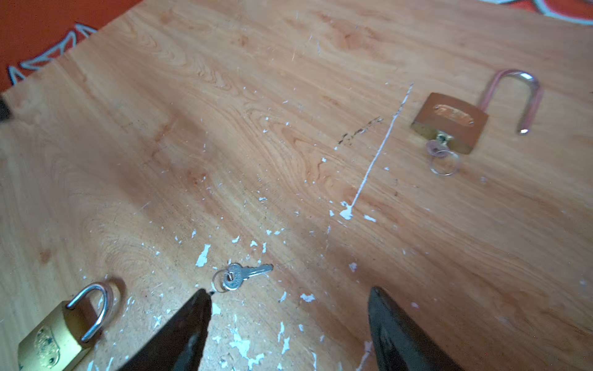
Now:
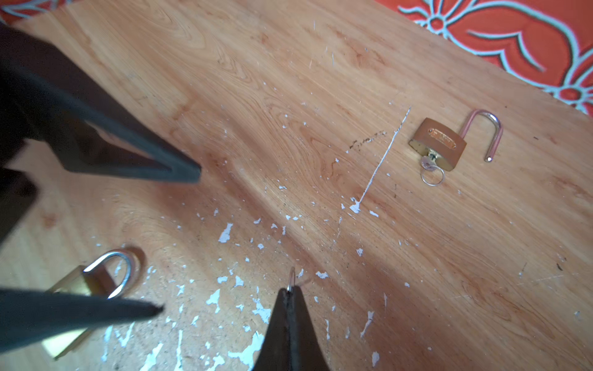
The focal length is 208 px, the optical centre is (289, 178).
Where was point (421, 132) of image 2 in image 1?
[425, 111]
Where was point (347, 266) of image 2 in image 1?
[338, 286]
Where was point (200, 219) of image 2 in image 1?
[178, 242]
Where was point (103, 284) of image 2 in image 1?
[86, 318]
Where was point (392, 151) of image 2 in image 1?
[390, 139]
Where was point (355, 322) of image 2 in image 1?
[348, 355]
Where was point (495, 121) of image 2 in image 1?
[530, 80]
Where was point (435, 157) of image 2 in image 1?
[445, 139]
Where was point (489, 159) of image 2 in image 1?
[524, 130]
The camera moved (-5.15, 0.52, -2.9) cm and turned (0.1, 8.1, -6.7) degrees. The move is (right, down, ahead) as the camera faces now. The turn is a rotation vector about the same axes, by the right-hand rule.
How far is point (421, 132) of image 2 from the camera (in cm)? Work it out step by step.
Same point in image 1: (425, 111)
Lens distortion: small
Corrected for the turn = (425, 111) rotated by (-0.1, -8.1, 6.7) degrees = (392, 130)
Shift in x = 392 − 421 = -29 px
Pixels from centre = 392 − 289 = 103 px
Depth = (focal length × move right − pixels from centre × move ahead) / shift = (208 × (-5.15) − 103 × (-2.9)) / (-29) = (-1071.2 − (-298.7)) / (-29) = -772.5 / (-29) = 26.6 cm
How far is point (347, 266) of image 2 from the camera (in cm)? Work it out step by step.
Same point in image 1: (338, 286)
Lens distortion: small, but non-square pixels can throw off triangulation
Estimated depth ≈ 20.5 cm
